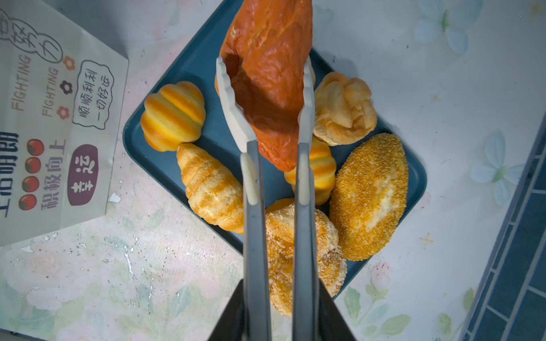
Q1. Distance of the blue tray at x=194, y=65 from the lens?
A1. About 264 mm

